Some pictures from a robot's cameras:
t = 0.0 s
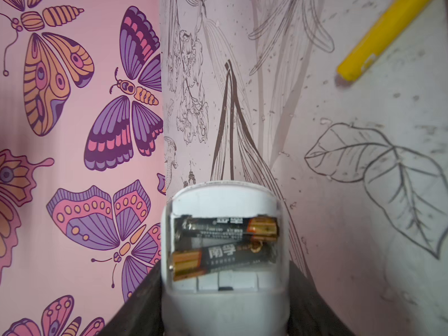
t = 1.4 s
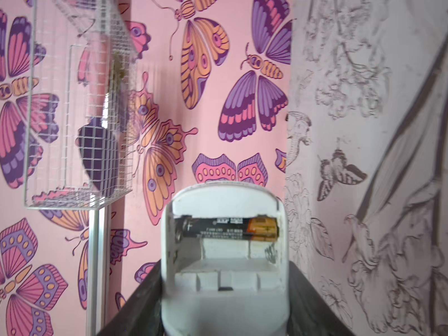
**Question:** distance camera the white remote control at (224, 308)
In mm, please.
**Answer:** Around 81 mm

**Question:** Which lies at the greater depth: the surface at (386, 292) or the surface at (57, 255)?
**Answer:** The surface at (57, 255)

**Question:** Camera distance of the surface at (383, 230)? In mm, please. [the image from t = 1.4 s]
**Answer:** Around 191 mm

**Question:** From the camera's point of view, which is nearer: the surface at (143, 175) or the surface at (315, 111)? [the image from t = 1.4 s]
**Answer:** The surface at (315, 111)

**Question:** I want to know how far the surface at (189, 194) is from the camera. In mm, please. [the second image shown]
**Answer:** Around 84 mm

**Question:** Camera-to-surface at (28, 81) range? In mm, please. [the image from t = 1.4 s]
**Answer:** Around 409 mm

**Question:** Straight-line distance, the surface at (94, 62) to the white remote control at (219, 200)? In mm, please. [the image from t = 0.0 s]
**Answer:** Around 488 mm

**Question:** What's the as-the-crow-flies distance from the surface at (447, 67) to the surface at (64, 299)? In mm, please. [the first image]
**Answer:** Around 542 mm

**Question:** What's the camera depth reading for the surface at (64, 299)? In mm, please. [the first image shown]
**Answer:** Around 356 mm

